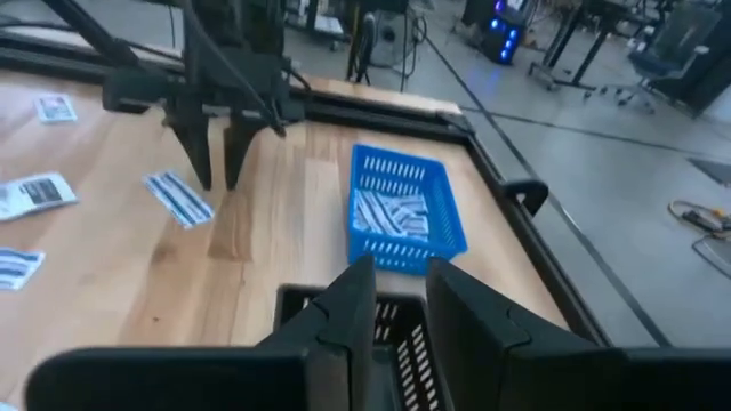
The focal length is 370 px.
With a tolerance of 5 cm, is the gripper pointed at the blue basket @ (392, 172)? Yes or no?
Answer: No
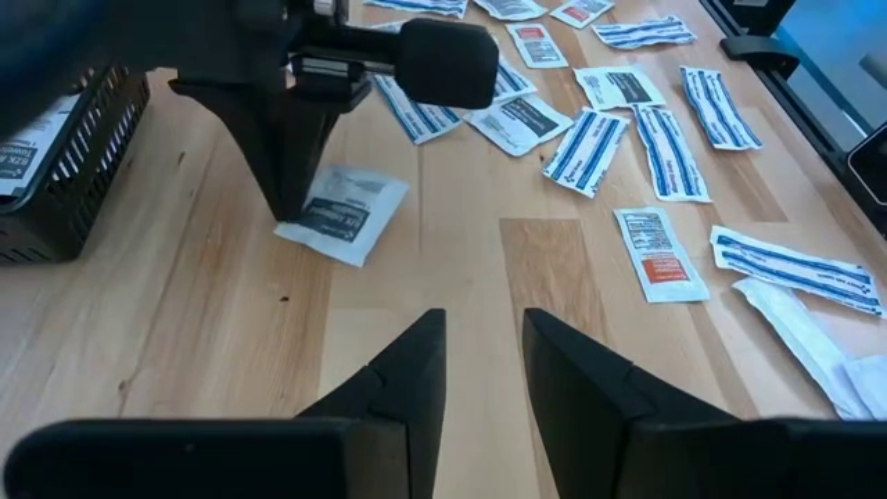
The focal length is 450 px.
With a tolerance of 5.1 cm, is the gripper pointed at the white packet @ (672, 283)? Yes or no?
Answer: No
